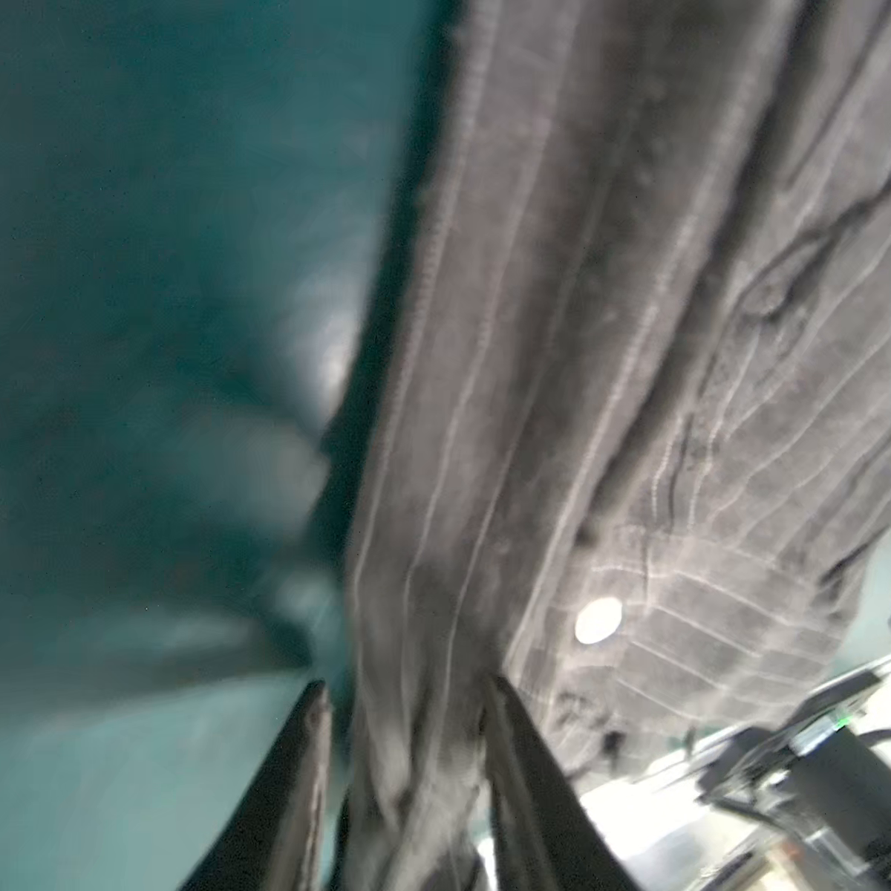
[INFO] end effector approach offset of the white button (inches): 0.9
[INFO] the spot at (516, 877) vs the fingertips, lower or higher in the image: lower
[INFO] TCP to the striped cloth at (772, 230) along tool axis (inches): 0.9
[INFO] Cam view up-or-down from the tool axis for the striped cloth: up
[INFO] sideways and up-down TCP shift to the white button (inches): right 1.8; up 0.0
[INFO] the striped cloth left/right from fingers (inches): right 2.4
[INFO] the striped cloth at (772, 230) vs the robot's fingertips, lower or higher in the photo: higher
